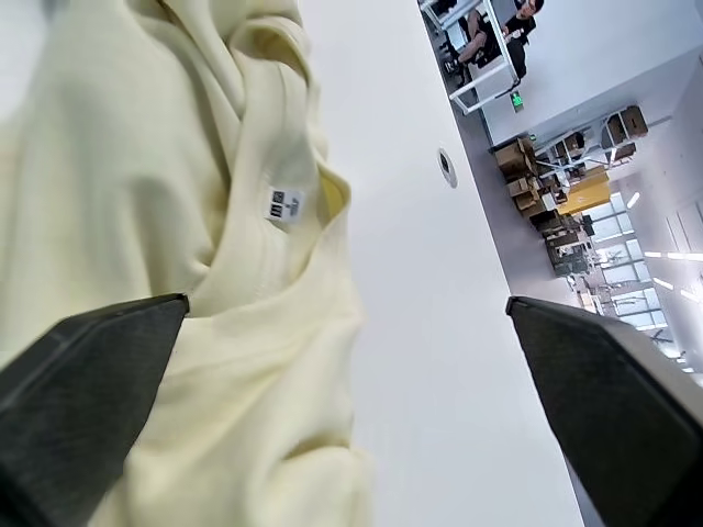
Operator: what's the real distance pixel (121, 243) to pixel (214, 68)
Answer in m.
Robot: 0.083m
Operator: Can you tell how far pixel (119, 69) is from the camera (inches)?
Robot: 4.1in
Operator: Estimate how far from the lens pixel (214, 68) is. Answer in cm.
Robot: 13.1cm
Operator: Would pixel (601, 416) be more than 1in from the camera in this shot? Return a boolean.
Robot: True
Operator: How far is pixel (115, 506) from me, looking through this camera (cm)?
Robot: 8.0cm
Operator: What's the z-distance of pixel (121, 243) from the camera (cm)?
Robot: 9.4cm
